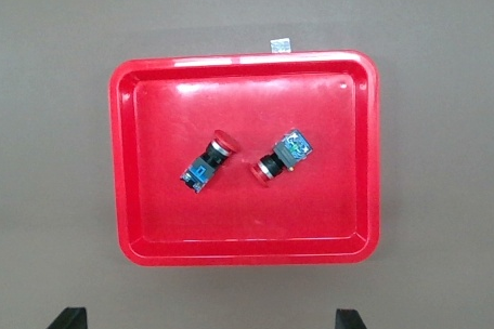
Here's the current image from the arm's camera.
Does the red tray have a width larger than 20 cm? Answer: yes
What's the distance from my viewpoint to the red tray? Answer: ~55.2 cm
